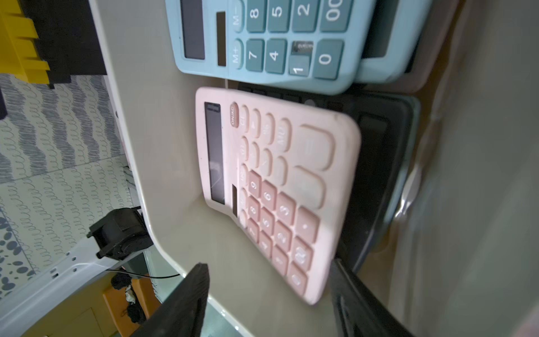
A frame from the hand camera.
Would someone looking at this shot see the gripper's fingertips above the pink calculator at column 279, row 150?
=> No.
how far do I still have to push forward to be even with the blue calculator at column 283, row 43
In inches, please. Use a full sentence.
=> Along where the gripper points, the separation between its tips and the blue calculator at column 283, row 43 is 2.7 inches.
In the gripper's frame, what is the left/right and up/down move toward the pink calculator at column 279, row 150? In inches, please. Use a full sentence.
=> To center the pink calculator at column 279, row 150 on the tool axis, the gripper moves 0.3 inches to the right and 1.7 inches up.
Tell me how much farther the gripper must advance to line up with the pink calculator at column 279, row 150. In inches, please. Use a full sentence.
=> The remaining forward travel before the fingers are even with the pink calculator at column 279, row 150 is 1.8 inches.
